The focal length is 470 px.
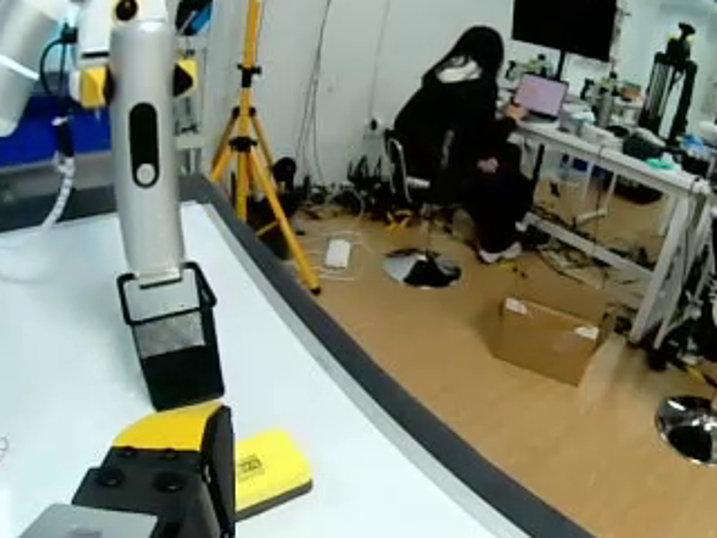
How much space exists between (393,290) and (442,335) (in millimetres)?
358

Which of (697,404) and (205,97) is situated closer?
(697,404)

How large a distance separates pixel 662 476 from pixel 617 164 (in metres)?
1.195

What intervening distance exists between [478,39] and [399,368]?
1.361 metres

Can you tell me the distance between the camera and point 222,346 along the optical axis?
47.0 cm

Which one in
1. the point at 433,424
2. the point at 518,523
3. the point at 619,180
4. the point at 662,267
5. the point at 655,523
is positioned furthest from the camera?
the point at 619,180

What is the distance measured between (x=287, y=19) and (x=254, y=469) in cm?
261.2

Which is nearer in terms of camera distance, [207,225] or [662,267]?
[207,225]

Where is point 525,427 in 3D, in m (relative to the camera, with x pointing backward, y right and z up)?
(-1.393, 0.503, -0.520)

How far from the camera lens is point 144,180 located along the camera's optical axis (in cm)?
30.5

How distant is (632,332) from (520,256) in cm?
81.1

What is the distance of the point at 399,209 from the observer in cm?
265.4

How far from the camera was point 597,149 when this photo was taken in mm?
1702

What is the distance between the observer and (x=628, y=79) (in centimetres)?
447.2

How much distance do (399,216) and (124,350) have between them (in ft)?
7.473

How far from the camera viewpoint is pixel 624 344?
5.784 ft

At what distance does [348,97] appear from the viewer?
285.2 cm

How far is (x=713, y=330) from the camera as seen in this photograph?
108.0 cm

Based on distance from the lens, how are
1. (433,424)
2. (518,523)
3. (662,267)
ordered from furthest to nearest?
(662,267), (433,424), (518,523)

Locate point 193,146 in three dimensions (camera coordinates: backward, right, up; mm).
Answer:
(-1911, -733, 486)

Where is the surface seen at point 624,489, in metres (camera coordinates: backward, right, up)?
(-1.130, 0.721, -0.687)

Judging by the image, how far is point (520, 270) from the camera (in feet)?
7.536
